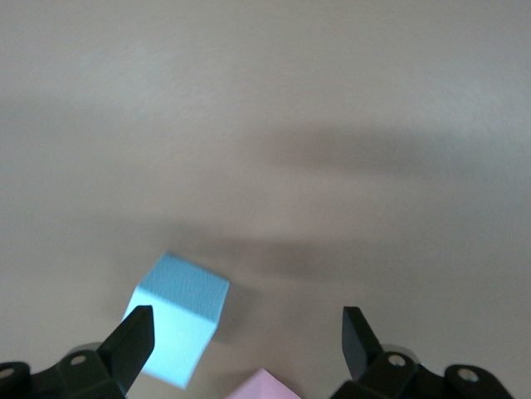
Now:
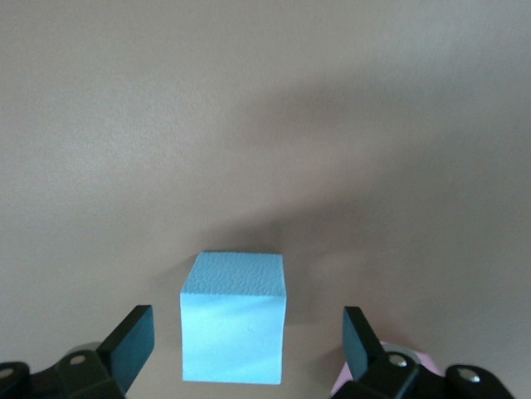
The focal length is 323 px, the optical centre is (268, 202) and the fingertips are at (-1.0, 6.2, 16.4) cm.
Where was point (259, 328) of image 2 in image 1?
[186, 338]
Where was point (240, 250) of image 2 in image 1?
[198, 264]
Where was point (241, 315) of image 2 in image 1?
[177, 323]
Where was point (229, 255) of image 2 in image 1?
[187, 265]
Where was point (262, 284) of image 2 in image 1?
[203, 303]
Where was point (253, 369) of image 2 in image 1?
[170, 371]
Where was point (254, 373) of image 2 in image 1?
[170, 375]
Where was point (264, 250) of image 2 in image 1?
[217, 271]
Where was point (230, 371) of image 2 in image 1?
[154, 367]
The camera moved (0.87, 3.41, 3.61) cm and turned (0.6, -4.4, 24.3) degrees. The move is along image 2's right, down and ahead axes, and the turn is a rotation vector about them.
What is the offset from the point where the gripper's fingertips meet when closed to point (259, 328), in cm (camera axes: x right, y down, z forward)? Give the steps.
Same point in image 1: (186, 338)
Lens distortion: small
Without the rotation = (186, 338) rotated by (-0.6, 4.4, -24.3) degrees = (274, 357)
Parallax in y = 357 - 328 = 29 px
Pixels from centre = 357 - 202 = 155 px
Depth = (focal length * move down - pixels from centre * move ahead) / parallax = (323 * 3.41 - 155 * 3.61) / 29 = (1101.43 - 559.55) / 29 = 541.88 / 29 = 18.7 cm
Right of the camera = (x - centre x) * depth / focal length = (259 - 268) * 18.7 / 323 = -0.5 cm
Down from the camera = (y - centre y) * depth / focal length = (328 - 202) * 18.7 / 323 = 7.3 cm
Offset = (right, down, depth) - fingertips = (-0.5, 7.3, 18.7) - (-1.0, 6.2, 16.4) = (0.5, 1.1, 2.3) cm
Is that point where the fingertips would close? no
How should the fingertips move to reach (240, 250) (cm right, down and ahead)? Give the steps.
Same point in image 1: (198, 264)
Lens distortion: small
Without the rotation = (198, 264) rotated by (-0.6, 4.4, -24.3) degrees = (255, 285)
Parallax in y = 285 - 250 = 35 px
Pixels from centre = 285 - 202 = 83 px
Depth = (focal length * move down - pixels from centre * move ahead) / parallax = (323 * 3.41 - 83 * 3.61) / 35 = (1101.43 - 299.63) / 35 = 801.8 / 35 = 22.9 cm
Right of the camera = (x - centre x) * depth / focal length = (240 - 268) * 22.9 / 323 = -2.0 cm
Down from the camera = (y - centre y) * depth / focal length = (250 - 202) * 22.9 / 323 = 3.4 cm
Offset = (right, down, depth) - fingertips = (-2.0, 3.4, 22.9) - (-1.0, 6.2, 16.4) = (-1.0, -2.8, 6.5) cm
Is that point where the fingertips would close? no
